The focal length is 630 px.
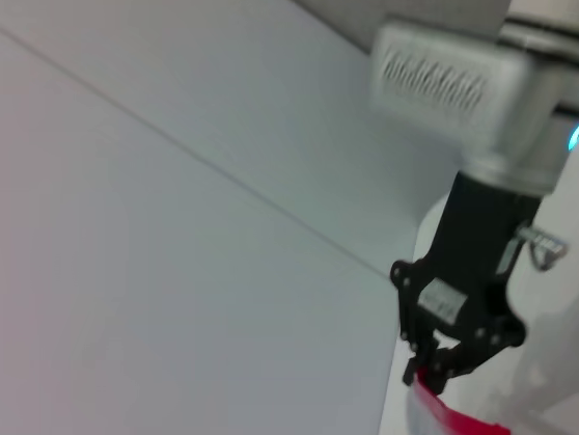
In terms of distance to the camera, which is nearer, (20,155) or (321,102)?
(20,155)

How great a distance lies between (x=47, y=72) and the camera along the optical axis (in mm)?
659

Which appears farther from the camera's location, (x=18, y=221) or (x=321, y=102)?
(x=321, y=102)

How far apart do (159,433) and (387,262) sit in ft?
1.184

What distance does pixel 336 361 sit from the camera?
68.0cm

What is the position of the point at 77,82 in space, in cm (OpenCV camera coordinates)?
(-22.4, -14.3, 67.1)

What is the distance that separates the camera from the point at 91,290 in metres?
0.573

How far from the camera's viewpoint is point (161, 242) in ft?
2.082

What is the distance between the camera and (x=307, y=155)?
78.7cm

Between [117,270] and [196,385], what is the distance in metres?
0.130

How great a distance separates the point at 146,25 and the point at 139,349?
38.4cm

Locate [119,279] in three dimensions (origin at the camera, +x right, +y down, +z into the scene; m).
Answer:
(-0.158, 0.058, 0.592)

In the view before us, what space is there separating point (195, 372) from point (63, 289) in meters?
0.140

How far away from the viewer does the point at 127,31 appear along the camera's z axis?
724 millimetres

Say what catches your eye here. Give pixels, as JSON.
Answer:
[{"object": "red strip", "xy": [461, 434]}]

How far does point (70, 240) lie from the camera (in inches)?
23.02

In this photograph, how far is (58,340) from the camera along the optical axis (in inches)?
21.08
